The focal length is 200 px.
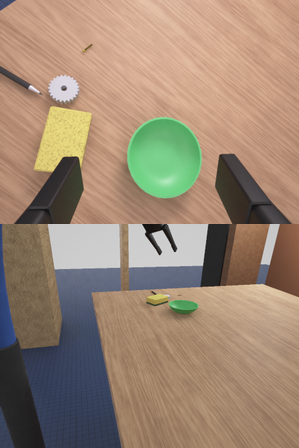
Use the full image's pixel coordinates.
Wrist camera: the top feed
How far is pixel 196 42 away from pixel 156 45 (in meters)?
0.09

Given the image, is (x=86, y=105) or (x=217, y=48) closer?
(x=86, y=105)

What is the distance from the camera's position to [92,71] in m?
0.33

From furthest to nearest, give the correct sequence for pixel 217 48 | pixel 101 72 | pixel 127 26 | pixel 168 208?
pixel 217 48 > pixel 127 26 > pixel 101 72 > pixel 168 208

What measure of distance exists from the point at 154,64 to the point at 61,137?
0.658ft

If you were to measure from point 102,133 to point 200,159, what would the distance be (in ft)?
0.52

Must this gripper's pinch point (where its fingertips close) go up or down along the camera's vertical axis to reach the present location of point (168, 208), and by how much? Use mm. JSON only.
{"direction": "down", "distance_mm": 123}

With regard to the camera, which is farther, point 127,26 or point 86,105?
point 127,26

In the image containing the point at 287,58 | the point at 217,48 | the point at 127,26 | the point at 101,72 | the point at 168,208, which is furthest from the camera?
the point at 287,58

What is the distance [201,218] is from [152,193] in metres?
0.11

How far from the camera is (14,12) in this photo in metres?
0.31

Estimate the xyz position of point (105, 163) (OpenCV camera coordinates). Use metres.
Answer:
(-0.066, 0.077, 0.296)

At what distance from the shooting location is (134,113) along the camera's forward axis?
327 mm

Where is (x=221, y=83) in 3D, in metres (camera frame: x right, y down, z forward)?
(0.142, -0.056, 0.390)

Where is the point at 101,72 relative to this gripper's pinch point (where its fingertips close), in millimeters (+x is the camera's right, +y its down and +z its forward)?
(-81, -93, 238)

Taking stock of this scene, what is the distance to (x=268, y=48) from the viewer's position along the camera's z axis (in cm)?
45.1

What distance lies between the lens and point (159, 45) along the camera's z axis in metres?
0.37

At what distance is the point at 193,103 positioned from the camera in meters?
0.36

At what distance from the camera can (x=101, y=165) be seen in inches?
11.56

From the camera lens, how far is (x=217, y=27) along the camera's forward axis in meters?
0.42

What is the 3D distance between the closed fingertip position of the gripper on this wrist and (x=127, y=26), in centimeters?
33.3

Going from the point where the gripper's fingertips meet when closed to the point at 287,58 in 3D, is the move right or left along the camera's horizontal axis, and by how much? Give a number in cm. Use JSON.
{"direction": "right", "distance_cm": 32.4}

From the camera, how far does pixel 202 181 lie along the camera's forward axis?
33.0cm

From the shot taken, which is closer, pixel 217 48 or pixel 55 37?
pixel 55 37

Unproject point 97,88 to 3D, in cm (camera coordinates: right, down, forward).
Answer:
(-8.4, -3.9, 32.0)

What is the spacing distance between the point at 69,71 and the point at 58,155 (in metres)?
0.14

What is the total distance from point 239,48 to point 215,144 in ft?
0.74
